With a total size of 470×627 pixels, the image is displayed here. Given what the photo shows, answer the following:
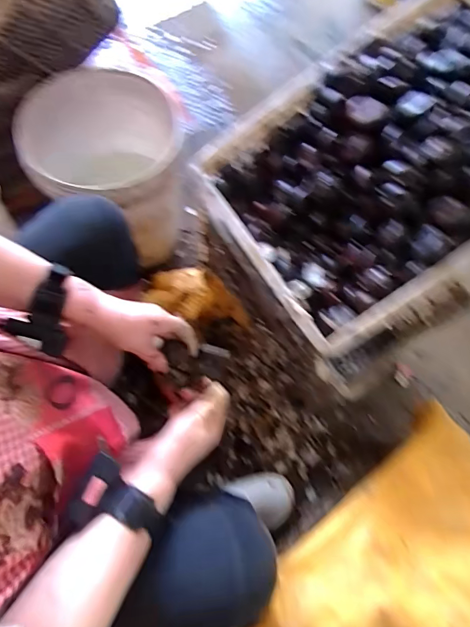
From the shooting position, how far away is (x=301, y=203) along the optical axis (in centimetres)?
58.0

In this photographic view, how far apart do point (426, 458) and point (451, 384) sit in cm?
46.6

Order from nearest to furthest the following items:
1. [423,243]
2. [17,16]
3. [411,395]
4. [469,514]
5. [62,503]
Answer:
[62,503] < [423,243] < [469,514] < [17,16] < [411,395]

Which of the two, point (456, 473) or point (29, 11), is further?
point (29, 11)

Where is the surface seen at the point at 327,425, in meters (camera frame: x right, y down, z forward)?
(0.224, 0.273, 0.951)

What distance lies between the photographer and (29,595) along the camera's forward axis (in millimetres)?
351

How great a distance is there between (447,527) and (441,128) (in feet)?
1.788

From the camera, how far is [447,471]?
598mm

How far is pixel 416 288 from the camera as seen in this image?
502 mm

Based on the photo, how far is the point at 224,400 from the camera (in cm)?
50.3

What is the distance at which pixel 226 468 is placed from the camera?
2.913 feet

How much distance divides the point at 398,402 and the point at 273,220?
2.101ft

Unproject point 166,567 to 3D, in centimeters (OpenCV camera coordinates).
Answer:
(-7.0, 25.7, 39.2)

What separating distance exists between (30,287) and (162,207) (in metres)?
0.459

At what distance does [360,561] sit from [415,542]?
0.280 feet

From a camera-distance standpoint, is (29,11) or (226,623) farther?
(29,11)

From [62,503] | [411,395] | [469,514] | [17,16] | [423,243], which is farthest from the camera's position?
[411,395]

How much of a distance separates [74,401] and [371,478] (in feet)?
1.498

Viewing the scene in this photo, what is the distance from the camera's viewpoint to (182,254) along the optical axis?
3.497ft

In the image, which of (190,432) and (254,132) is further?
(254,132)

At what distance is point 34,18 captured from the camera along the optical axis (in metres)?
0.772

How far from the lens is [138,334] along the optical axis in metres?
0.474

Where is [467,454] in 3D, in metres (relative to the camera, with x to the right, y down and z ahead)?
(0.363, 0.220, 0.613)
